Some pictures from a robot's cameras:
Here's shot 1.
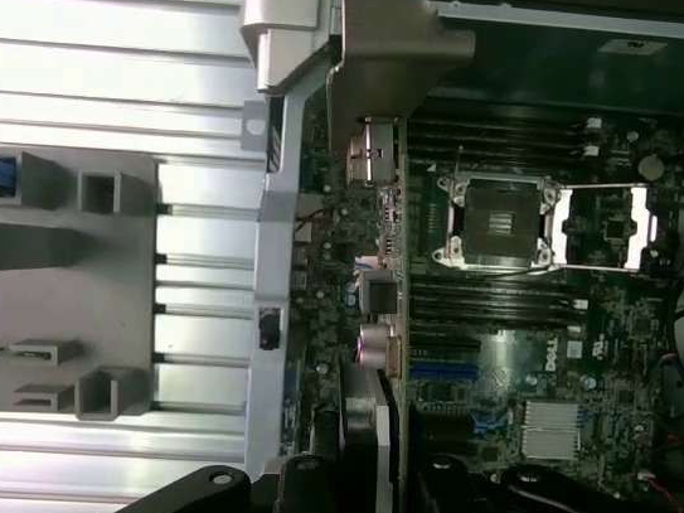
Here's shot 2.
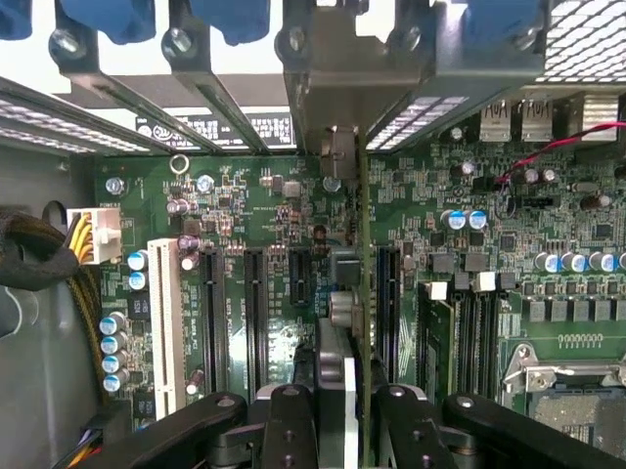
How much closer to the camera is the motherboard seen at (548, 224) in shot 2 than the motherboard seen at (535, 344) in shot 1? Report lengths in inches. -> 8.0 in
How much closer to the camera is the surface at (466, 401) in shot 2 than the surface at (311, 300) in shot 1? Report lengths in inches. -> 11.0 in
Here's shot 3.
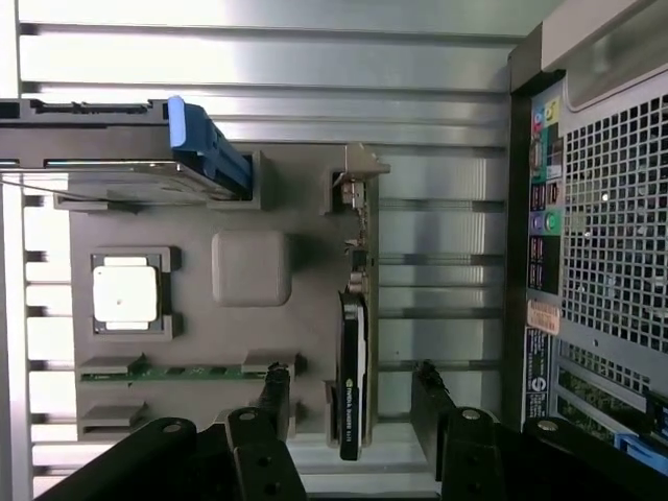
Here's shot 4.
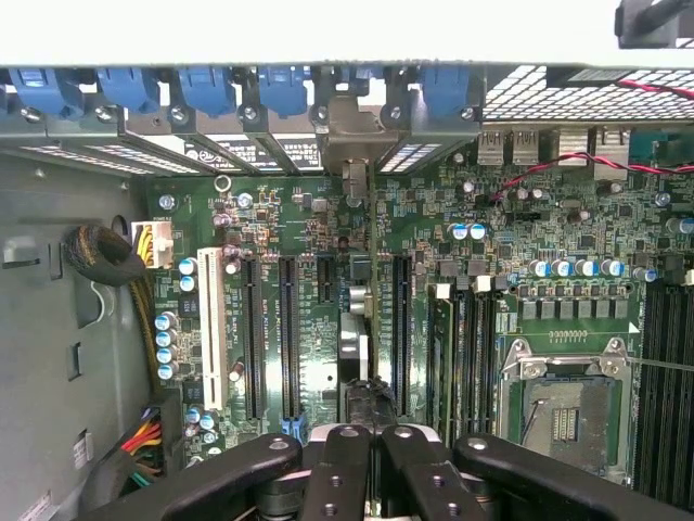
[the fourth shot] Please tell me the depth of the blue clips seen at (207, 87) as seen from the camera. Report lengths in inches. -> 4.2 in
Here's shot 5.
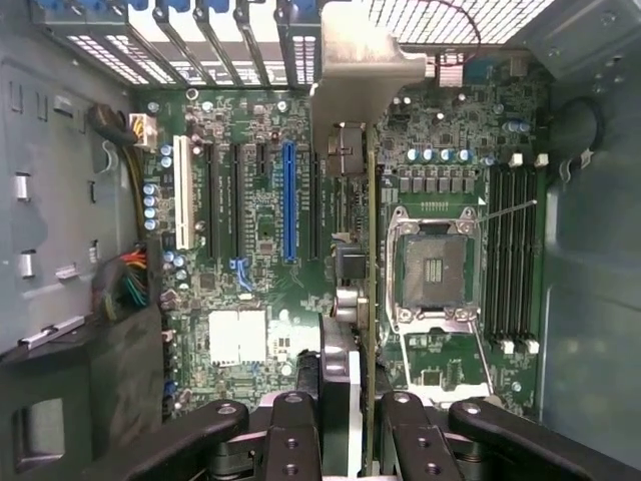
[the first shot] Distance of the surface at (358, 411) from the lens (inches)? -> 4.8 in
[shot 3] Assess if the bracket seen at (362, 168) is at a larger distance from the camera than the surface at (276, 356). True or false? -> false
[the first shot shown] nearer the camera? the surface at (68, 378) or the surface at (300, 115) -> the surface at (300, 115)
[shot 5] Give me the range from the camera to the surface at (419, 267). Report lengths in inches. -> 12.5 in
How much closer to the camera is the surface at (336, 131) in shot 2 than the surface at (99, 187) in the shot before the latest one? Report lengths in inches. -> 3.0 in
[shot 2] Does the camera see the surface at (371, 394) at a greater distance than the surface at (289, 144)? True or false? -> false
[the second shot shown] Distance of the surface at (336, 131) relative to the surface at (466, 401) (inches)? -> 3.3 in
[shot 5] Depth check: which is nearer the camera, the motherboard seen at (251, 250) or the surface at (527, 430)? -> the surface at (527, 430)
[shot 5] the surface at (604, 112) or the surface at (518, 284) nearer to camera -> the surface at (604, 112)
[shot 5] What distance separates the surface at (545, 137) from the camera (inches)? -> 12.2 in
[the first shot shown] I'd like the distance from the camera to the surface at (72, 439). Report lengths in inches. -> 15.5 in
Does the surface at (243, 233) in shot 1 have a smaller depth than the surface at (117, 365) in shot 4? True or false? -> false
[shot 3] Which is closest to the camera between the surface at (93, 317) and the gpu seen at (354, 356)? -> the gpu seen at (354, 356)
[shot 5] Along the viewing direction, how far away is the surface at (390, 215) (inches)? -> 12.4 in
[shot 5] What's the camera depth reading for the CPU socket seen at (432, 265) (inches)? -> 12.5 in
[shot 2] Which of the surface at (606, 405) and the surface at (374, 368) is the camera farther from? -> the surface at (606, 405)
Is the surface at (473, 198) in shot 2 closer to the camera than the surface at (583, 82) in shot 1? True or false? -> true
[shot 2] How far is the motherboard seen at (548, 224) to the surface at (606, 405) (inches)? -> 3.7 in
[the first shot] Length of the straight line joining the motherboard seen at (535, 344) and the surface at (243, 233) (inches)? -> 9.7 in
